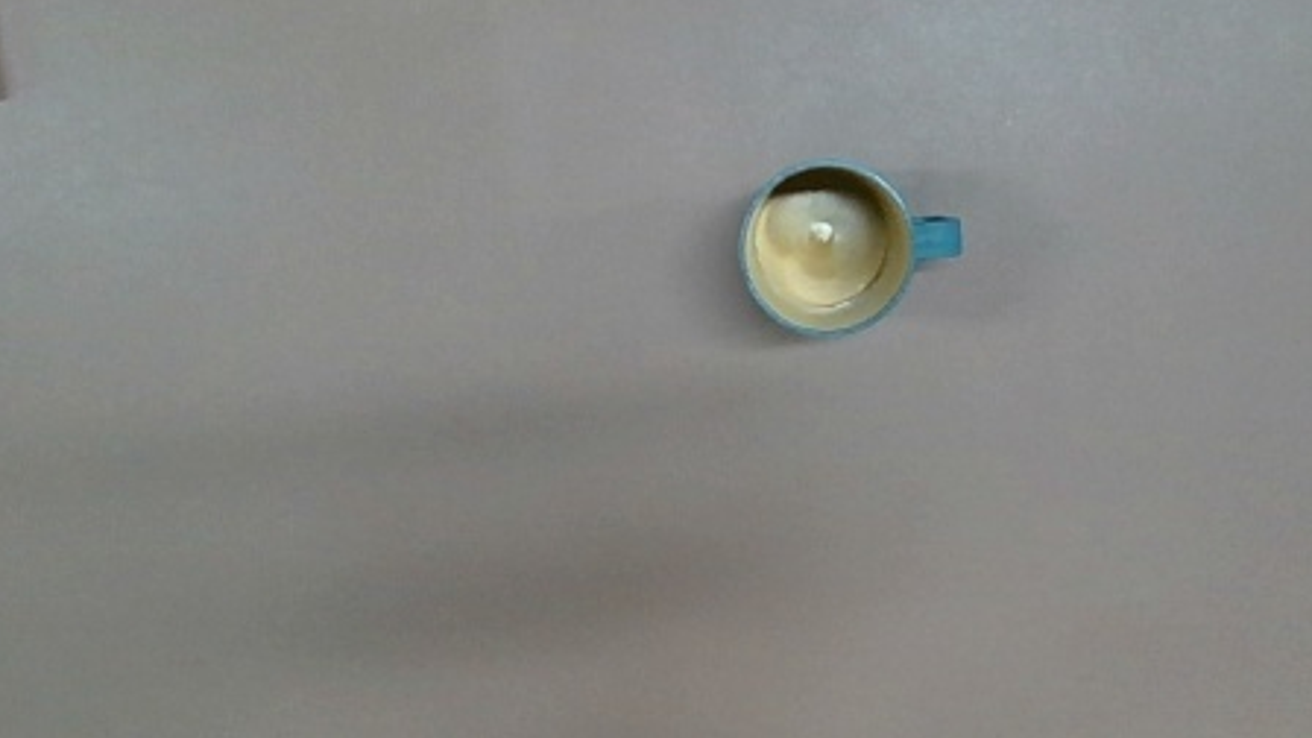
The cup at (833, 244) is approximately 93 mm in width.
